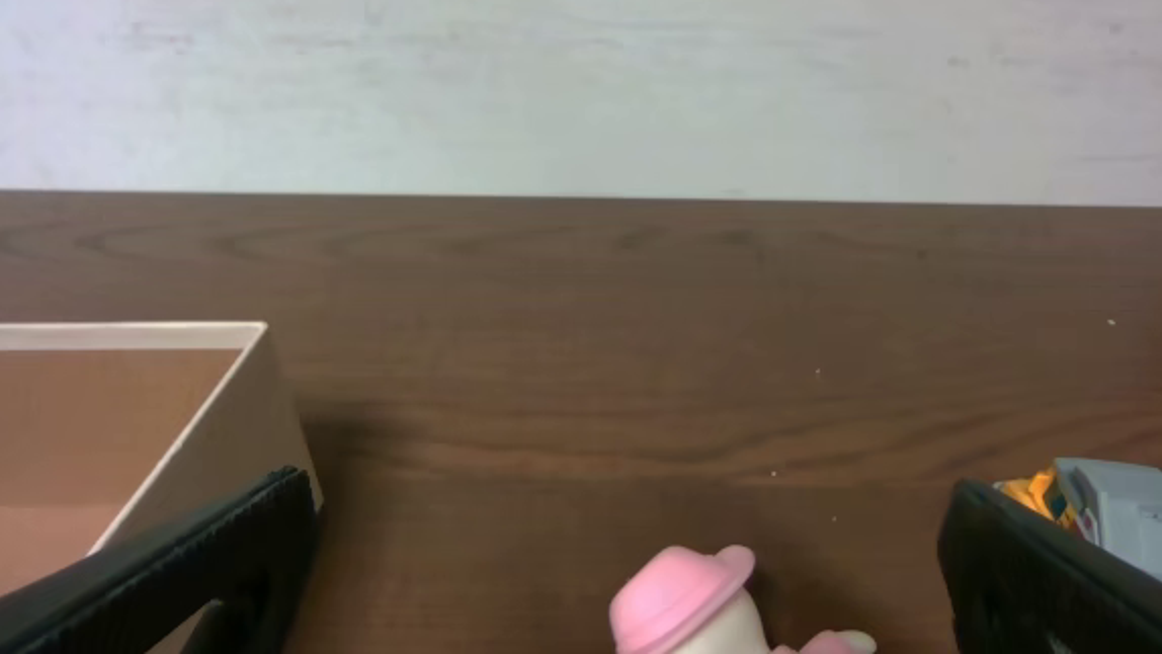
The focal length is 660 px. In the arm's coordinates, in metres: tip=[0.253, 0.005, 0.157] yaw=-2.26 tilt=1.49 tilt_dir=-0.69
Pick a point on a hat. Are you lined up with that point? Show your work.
Hat: at (683, 604)
Where the gripper would land if it went straight down: below the picture
Error right in the picture ≈ 0.016 m
Error up in the picture ≈ 0.069 m
Picture right, in the arm's axes = (cos(yaw), sin(yaw)) = (cos(-2.26), sin(-2.26)) = (-0.636, -0.772)
Picture up, in the arm's axes = (-sin(yaw), cos(yaw)) = (0.772, -0.636)
Move = error right · picture right + error up · picture up = 0.016 · (-0.636, -0.772) + 0.069 · (0.772, -0.636) = (0.043, -0.056) m
Target = tip + move = (0.253, 0.005) + (0.043, -0.056) = (0.296, -0.051) m
Length of the move = √(0.043² + (-0.056)²) = 0.071 m
Lined up (within 0.02 m)? 0.071 ≥ 0.02, so no
